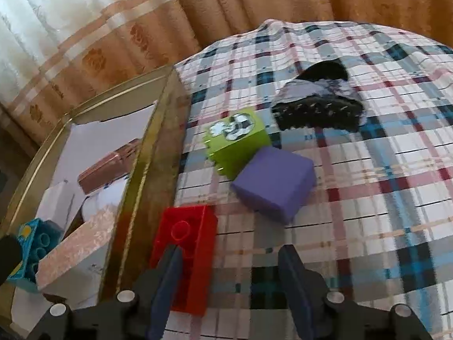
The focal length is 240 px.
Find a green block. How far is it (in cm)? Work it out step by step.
Position in the image: (233, 140)
Opposite edges: (211, 160), (262, 121)
Size in the image = √((262 - 211)² + (160 - 121)²) = 64 px
Real size ≈ 4.2 cm
Distance from the camera = focal length · real size / size in the image = 240 · 4.2 / 64 = 15.8 cm
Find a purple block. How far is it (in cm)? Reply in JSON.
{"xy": [274, 184], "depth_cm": 13.4}
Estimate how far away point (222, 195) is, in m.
0.169
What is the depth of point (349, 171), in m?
0.142
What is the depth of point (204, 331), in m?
0.116
